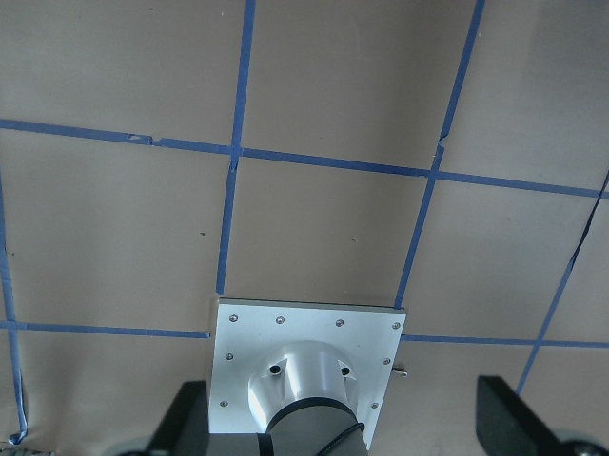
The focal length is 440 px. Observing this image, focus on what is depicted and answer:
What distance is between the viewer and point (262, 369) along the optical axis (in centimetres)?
58.4

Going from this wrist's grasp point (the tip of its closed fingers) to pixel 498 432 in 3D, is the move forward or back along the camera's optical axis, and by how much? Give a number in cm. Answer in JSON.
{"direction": "back", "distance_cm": 3.1}

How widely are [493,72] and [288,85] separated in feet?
0.76

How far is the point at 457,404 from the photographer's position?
27.06 inches

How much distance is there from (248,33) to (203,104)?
0.278 ft

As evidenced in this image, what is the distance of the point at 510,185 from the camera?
552 millimetres

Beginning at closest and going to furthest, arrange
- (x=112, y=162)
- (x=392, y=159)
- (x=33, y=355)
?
(x=112, y=162) → (x=392, y=159) → (x=33, y=355)

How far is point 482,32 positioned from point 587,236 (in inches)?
12.51

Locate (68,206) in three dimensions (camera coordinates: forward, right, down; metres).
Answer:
(0.485, -0.260, -0.025)

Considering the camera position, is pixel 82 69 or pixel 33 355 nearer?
pixel 82 69

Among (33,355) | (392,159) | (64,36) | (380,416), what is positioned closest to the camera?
(64,36)

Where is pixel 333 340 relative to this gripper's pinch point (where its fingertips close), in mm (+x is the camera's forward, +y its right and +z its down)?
(430, 25, 91)

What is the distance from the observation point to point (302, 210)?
525 mm

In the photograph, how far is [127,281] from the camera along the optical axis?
1.735 feet

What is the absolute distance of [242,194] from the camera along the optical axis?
507mm

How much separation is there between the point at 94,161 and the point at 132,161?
3.9cm

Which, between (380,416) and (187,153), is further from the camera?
(380,416)

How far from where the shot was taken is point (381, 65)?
473mm

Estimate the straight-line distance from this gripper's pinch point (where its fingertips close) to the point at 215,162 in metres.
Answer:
0.37

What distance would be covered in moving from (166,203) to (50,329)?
0.723 feet

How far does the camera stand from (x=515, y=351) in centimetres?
66.2

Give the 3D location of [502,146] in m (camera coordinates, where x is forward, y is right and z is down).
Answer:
(0.530, 0.237, -0.099)

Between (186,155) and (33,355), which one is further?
(33,355)

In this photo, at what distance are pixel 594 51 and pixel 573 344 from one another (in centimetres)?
42.4

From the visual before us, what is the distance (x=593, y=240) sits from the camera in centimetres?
60.2

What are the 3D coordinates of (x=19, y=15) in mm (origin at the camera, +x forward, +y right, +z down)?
(410, -267, -200)

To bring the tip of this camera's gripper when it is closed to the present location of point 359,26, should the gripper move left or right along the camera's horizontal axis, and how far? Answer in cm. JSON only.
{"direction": "right", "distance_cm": 4.3}
